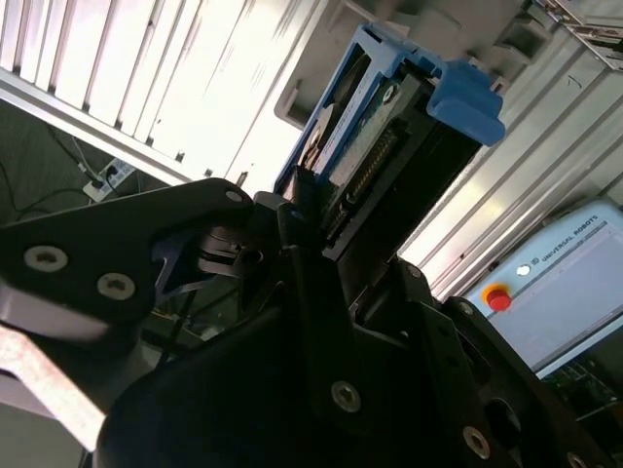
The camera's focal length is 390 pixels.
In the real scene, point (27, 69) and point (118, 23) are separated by 12.6 cm, point to point.
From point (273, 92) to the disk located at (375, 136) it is 35.6 cm.
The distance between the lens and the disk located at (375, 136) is 11.4 cm.
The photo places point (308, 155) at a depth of 18.3 cm.
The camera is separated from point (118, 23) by 40.8 cm.
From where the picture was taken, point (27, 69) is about 43.5 cm away.
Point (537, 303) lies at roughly 54.0 cm from the camera.
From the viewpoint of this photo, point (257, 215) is 11.6 cm away.
